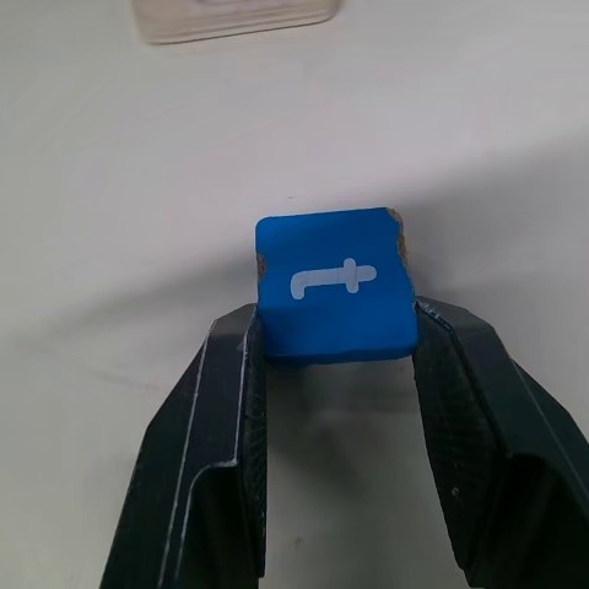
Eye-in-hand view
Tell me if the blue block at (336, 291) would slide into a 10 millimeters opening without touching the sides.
No
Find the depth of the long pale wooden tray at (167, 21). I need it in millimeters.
155 millimeters
